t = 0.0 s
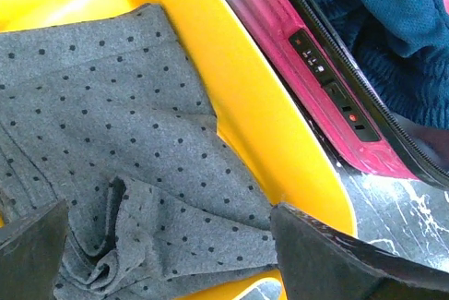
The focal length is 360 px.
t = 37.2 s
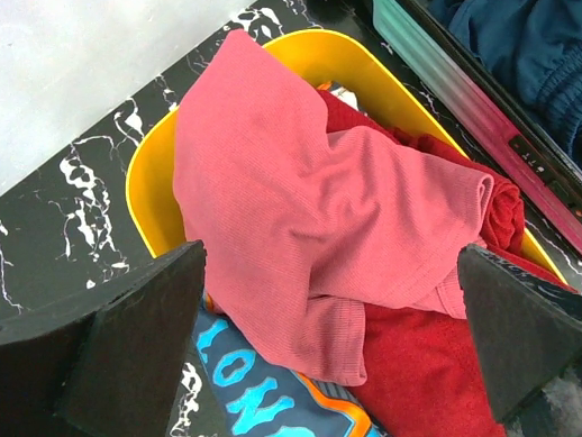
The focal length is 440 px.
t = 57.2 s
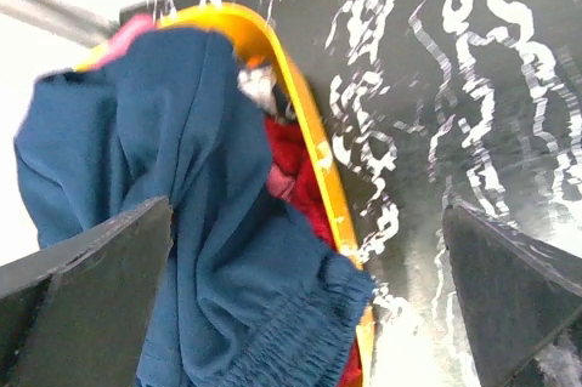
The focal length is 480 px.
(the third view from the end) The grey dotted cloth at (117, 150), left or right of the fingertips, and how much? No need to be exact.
0.04 meters left.

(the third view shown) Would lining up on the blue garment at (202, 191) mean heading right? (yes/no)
No.

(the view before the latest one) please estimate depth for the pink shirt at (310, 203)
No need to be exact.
~0.26 meters.

